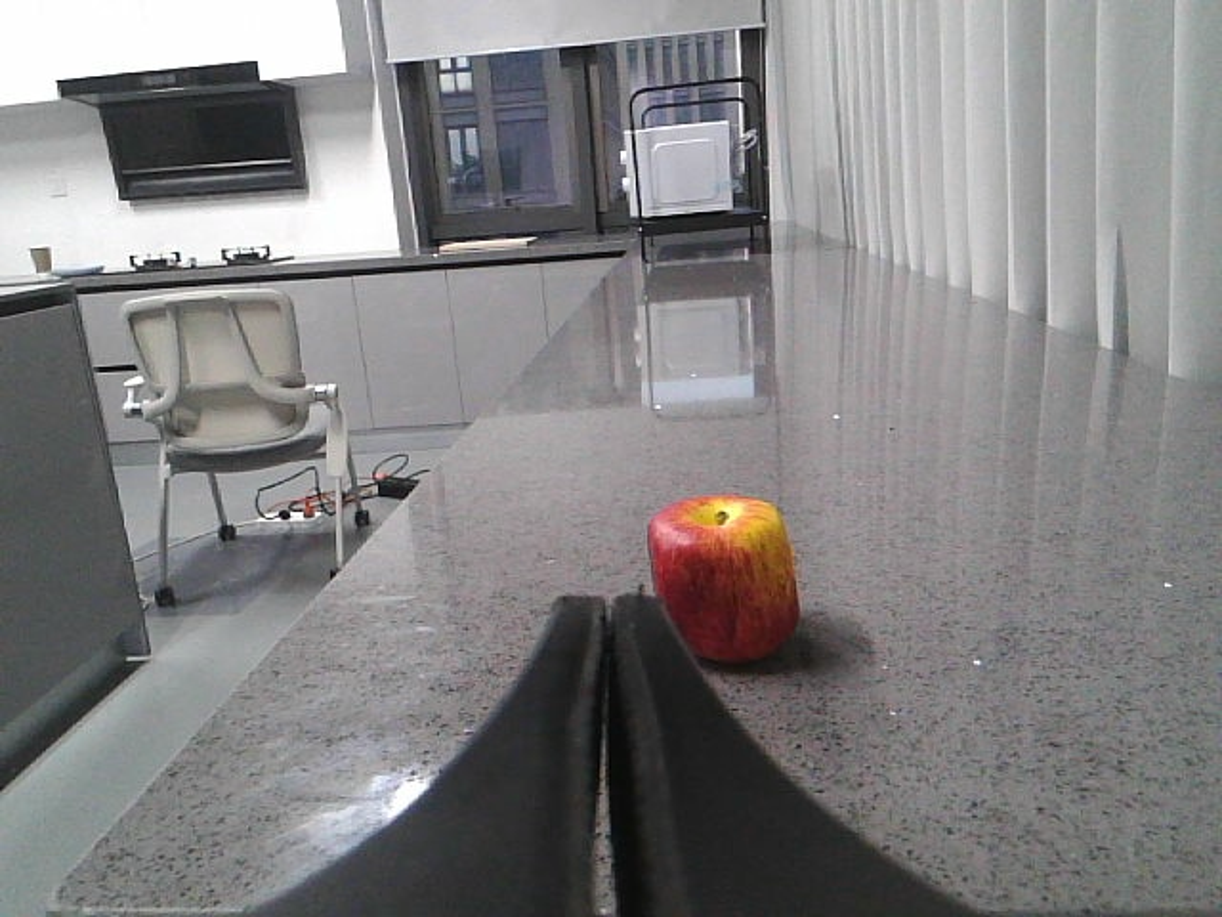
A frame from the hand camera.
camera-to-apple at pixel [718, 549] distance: 39.5 centimetres
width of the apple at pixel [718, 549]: 5.9 centimetres
